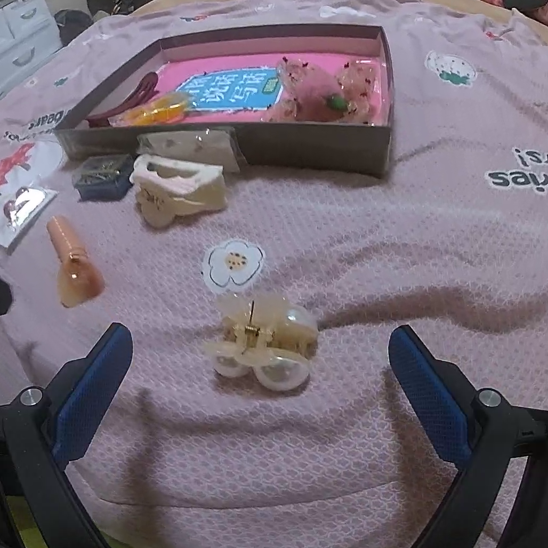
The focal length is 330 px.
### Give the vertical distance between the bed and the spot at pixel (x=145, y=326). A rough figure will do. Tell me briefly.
Measured up from the bed, the spot at pixel (x=145, y=326) is at 0 cm.

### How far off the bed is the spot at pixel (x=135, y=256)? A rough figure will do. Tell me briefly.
The spot at pixel (x=135, y=256) is 0 cm above the bed.

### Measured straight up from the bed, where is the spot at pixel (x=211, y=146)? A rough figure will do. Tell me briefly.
Measured up from the bed, the spot at pixel (x=211, y=146) is at 3 cm.

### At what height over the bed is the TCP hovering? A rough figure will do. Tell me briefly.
The fingertips are 2 cm off the bed.

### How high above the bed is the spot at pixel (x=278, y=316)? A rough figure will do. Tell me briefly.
Measured up from the bed, the spot at pixel (x=278, y=316) is at 2 cm.

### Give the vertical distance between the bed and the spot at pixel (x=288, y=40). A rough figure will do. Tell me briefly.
The spot at pixel (x=288, y=40) is 3 cm above the bed.

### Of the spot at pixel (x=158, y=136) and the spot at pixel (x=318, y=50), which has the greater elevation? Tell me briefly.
The one that's higher is the spot at pixel (x=158, y=136).

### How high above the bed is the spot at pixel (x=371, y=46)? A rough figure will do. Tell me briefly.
Relative to the bed, the height of the spot at pixel (x=371, y=46) is 2 cm.

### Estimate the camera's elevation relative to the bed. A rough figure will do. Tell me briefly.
The camera is 14 cm above the bed.

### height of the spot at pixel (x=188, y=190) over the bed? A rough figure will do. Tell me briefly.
Measured up from the bed, the spot at pixel (x=188, y=190) is at 2 cm.

